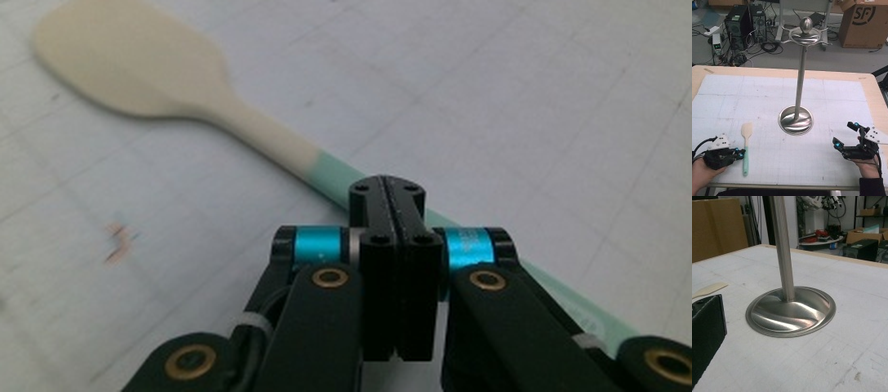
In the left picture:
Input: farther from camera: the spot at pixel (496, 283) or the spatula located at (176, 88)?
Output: The spatula located at (176, 88)
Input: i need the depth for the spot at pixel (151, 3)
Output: 14.9 cm
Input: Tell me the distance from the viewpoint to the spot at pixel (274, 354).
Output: 5.2 cm
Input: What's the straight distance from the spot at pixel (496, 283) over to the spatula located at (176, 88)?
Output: 11.1 cm
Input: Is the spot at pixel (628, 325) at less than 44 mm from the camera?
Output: Nope
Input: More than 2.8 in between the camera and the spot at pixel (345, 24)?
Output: Yep
